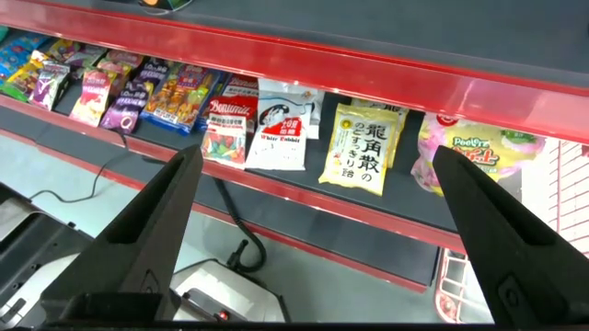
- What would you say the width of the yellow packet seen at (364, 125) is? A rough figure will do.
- 12 cm
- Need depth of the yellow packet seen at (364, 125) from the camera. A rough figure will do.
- 65 cm
